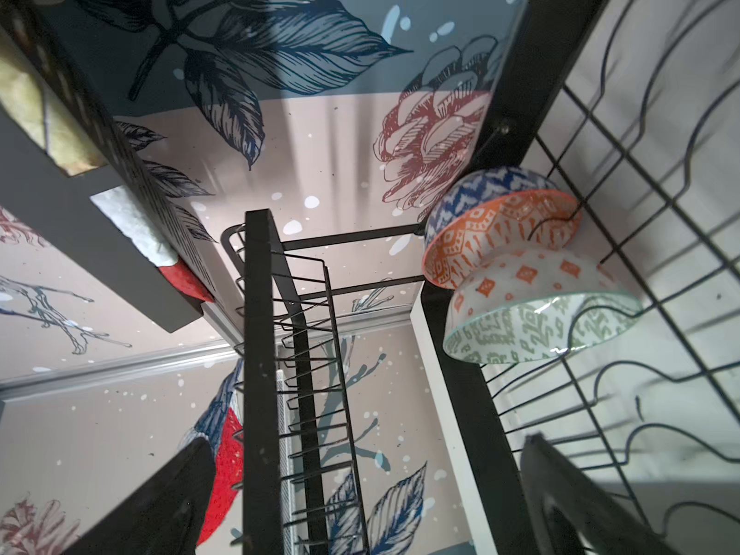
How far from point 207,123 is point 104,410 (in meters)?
0.70

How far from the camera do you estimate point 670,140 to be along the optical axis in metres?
0.16

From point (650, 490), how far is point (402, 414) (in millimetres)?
548

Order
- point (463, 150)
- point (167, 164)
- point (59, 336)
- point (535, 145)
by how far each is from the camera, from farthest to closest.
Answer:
point (59, 336) → point (463, 150) → point (167, 164) → point (535, 145)

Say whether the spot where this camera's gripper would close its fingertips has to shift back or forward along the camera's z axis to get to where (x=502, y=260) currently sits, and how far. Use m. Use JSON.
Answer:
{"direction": "forward", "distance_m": 0.098}

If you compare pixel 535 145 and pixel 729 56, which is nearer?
pixel 729 56

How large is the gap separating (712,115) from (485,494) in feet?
1.11

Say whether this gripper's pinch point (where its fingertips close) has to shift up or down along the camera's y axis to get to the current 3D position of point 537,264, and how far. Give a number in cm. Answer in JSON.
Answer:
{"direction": "up", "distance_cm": 5.6}

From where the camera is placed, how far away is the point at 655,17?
0.15 m

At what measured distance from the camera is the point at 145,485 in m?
0.07

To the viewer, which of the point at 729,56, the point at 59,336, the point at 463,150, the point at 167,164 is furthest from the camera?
the point at 59,336

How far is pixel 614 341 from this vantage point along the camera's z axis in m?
0.23

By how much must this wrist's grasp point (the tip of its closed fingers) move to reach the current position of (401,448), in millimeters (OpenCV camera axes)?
(71, 305, 602)

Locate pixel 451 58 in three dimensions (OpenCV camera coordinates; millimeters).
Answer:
(86, -216, 327)

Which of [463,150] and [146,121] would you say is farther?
[463,150]

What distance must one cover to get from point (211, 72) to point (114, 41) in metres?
0.07

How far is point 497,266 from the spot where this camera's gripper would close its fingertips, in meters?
0.14

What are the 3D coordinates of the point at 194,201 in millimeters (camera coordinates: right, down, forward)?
(-239, -97, 422)

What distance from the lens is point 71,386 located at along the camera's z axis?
0.71 metres

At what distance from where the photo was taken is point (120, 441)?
0.67 m

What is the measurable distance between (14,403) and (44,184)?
85.4 cm

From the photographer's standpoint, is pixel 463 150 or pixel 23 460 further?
pixel 23 460

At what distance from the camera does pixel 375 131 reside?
15.15 inches

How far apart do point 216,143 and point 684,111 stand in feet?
1.30

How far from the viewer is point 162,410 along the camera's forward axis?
2.309 ft

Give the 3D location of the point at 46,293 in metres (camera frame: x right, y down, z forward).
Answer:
(-0.530, 0.024, 0.506)

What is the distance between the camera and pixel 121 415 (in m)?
0.69
